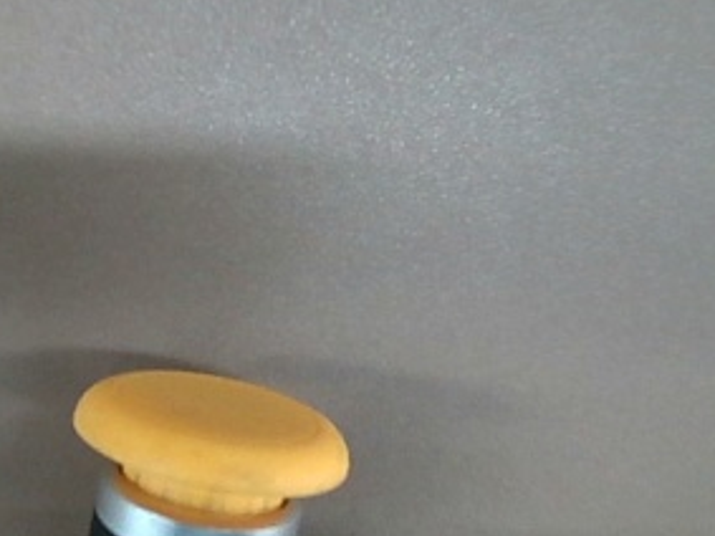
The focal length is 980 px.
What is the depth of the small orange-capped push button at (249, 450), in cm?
13.7
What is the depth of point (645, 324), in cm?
17.6
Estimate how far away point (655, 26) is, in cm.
17.0
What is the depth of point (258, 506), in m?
0.134
